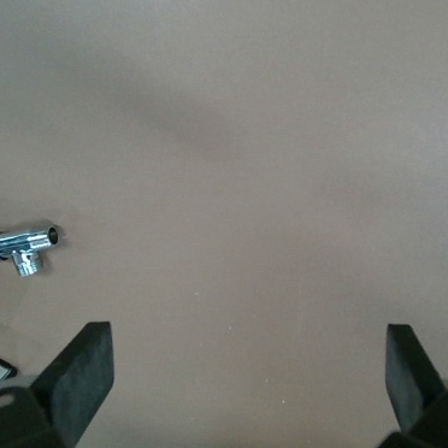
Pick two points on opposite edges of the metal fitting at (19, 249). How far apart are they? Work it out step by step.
Real size ≈ 3.8 cm
Edge pixels: (17, 231), (22, 276)
Size in pixels = √((22 − 17)² + (276 − 231)²) = 45 px
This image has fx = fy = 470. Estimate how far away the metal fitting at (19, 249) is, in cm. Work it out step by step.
Distance from the camera = focal length × real size ÷ size in pixels = 470 × 3.8 ÷ 45 = 39.7 cm
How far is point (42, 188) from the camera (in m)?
0.383
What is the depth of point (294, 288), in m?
0.395
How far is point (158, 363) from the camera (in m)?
0.413
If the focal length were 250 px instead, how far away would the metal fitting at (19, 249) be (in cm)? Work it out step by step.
Distance from the camera = focal length × real size ÷ size in pixels = 250 × 3.8 ÷ 45 = 21.1 cm
